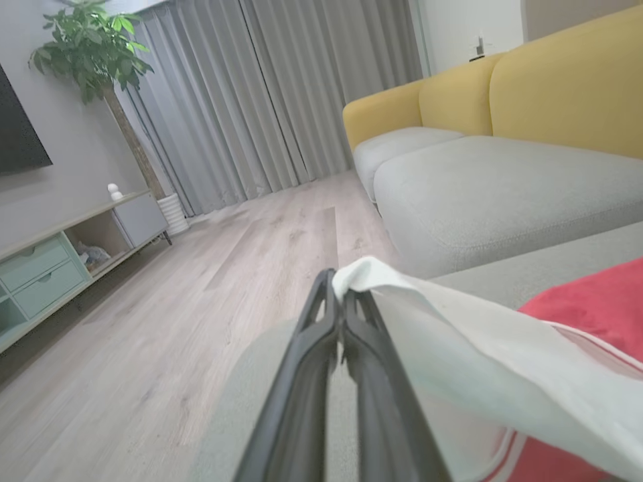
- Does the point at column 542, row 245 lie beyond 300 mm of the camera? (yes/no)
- yes
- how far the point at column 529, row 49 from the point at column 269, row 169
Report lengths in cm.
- 289.8 cm
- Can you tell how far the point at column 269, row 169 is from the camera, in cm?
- 373.8 cm
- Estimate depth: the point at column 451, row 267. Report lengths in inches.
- 24.5 in
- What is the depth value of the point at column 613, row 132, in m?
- 0.808 m
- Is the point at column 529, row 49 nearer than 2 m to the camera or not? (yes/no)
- yes
